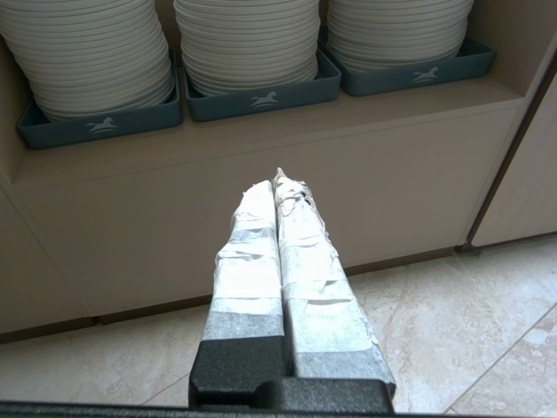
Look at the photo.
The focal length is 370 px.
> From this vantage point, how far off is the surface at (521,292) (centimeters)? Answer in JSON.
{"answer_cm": 84.4}
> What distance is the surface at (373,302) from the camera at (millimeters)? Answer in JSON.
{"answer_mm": 806}
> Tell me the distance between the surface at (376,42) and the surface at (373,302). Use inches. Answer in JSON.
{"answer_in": 20.0}
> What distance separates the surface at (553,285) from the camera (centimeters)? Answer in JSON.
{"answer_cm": 86.5}
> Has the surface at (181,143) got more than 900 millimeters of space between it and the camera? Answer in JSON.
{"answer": false}
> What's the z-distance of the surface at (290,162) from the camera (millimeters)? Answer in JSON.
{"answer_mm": 600}
